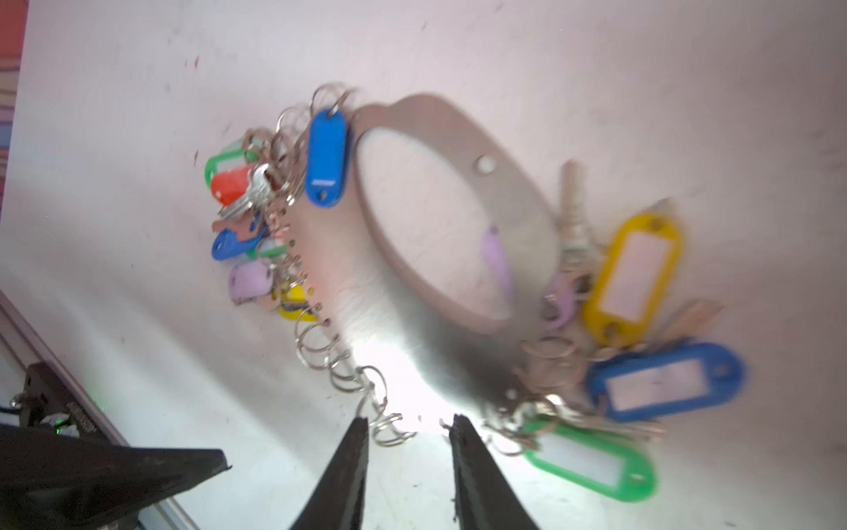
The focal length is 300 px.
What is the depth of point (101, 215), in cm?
26.3
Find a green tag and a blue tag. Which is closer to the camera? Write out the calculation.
Green tag: pixel (595, 459), depth ≈ 12.0 cm
Blue tag: pixel (327, 133), depth ≈ 15.8 cm
Compare the depths: 12.0 < 15.8
Closer to the camera: green tag
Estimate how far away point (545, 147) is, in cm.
12.6
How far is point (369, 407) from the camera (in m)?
0.161
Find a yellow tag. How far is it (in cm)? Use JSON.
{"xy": [645, 251], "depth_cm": 11.1}
